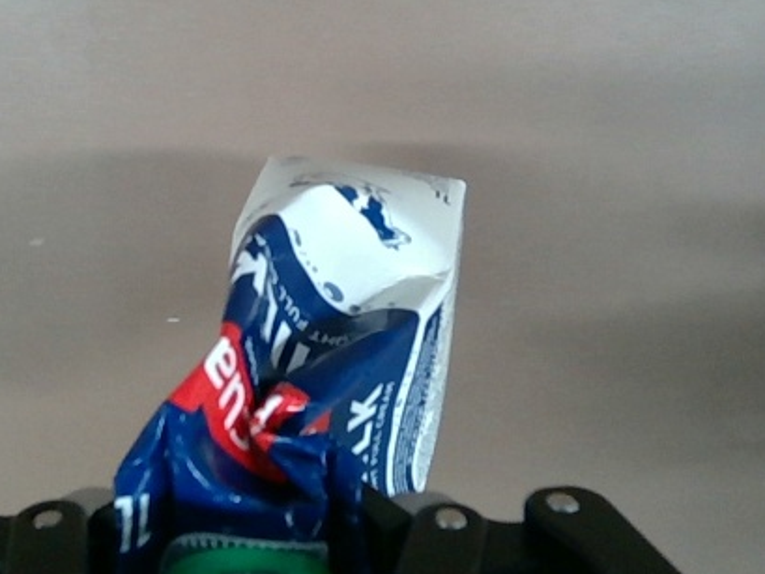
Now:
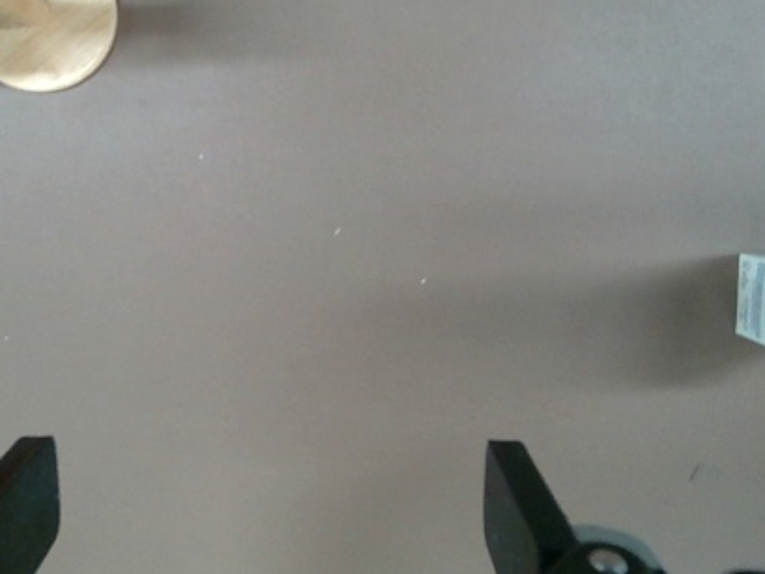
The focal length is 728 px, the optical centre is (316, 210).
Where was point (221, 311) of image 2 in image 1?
out of view
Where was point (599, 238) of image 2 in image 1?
hidden
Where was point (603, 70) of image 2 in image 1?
[466, 0]
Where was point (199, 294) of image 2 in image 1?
out of view
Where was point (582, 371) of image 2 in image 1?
hidden
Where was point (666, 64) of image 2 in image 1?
out of view
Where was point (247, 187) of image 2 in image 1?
out of view
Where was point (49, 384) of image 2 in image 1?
out of view
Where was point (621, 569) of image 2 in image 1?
on the gripper
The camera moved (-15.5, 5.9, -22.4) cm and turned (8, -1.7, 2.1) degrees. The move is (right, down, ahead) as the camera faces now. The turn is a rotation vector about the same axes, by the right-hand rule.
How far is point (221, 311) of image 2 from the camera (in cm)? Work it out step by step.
Match in image 1: out of view, so can't triangulate
Depth by eye ≈ 61.9 cm
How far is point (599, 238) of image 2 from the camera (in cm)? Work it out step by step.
Match in image 1: hidden, so can't triangulate
Depth by eye ≈ 61.8 cm
